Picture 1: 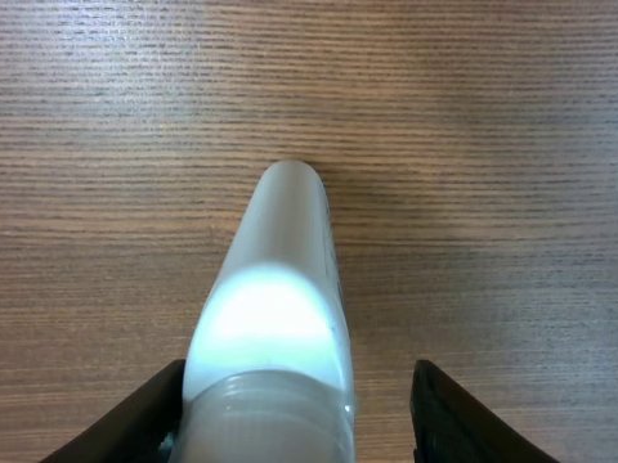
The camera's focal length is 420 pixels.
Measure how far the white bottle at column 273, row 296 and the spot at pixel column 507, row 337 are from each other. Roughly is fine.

152 mm

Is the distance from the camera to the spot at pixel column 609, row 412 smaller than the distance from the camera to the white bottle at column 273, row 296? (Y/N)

N

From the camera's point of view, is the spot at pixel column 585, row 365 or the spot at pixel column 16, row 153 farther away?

the spot at pixel column 585, row 365

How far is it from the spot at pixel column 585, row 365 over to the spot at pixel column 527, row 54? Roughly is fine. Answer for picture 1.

141 mm

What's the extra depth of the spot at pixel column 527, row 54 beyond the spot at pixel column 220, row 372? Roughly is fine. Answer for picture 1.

69 mm

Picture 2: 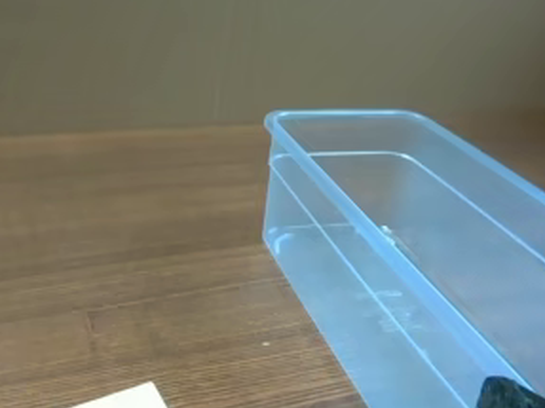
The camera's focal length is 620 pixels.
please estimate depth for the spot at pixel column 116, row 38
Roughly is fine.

564 mm

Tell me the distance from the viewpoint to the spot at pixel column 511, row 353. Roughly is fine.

415 mm

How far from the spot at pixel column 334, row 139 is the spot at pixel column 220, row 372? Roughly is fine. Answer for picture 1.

101 mm

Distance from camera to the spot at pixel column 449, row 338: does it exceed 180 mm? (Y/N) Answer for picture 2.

Y

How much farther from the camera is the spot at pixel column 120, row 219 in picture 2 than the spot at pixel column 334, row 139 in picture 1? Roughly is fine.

321 mm

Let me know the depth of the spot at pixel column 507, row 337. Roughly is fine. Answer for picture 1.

184 mm

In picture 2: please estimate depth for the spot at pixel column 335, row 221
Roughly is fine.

364 mm

